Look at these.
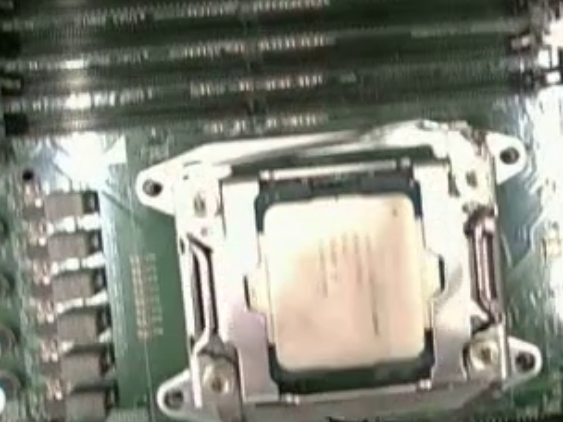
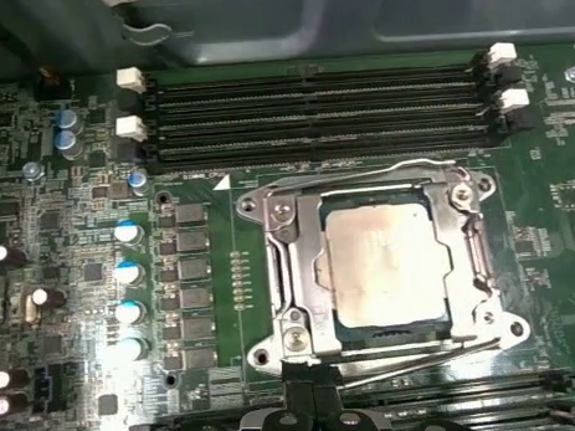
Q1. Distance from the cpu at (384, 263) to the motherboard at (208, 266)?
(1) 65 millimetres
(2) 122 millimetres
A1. (1)

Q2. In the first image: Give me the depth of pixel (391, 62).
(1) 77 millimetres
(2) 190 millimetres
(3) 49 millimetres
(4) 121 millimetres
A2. (2)

